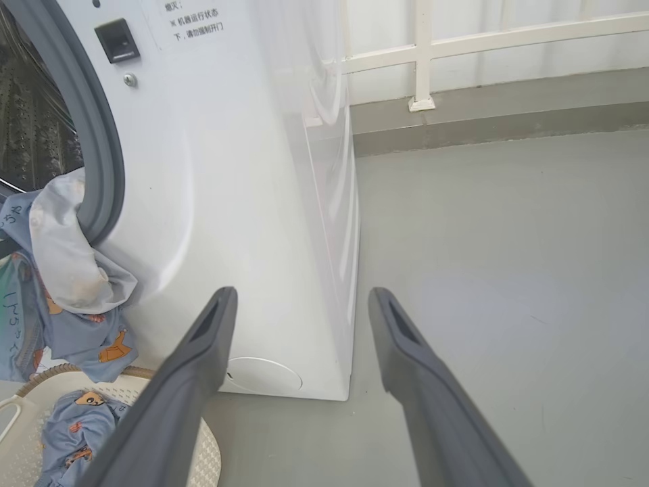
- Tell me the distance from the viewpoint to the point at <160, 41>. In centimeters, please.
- 16.9 centimeters.
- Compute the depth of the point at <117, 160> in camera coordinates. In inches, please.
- 9.6 inches.
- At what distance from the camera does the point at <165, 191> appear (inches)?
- 10.0 inches.
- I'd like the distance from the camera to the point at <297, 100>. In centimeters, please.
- 21.7 centimeters.
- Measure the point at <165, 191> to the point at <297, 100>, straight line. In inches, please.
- 5.0 inches.
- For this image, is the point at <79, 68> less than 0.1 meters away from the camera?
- No.
